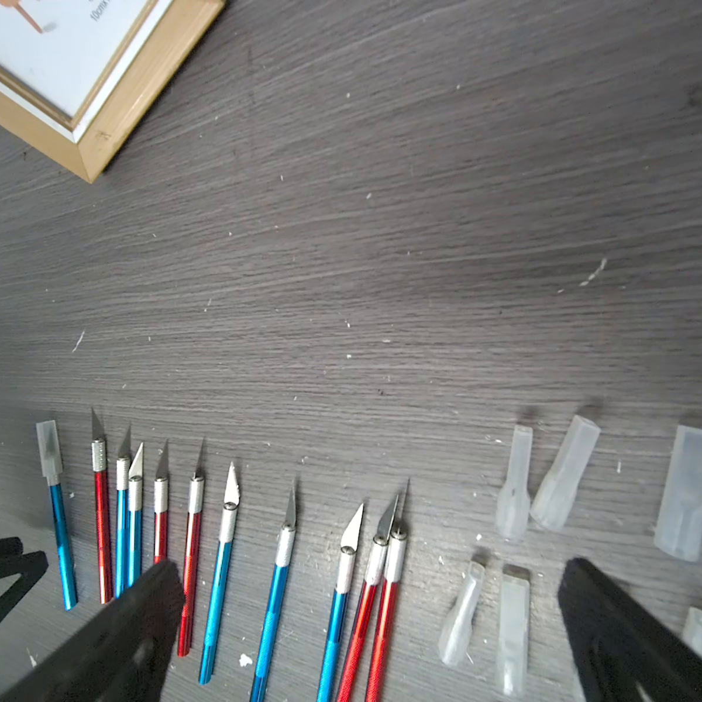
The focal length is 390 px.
The loose caps lies ahead of the gripper tips, along the gripper axis, by 3.7cm.
Measured left/right from the fingertips, the loose caps sits 10.3cm right.
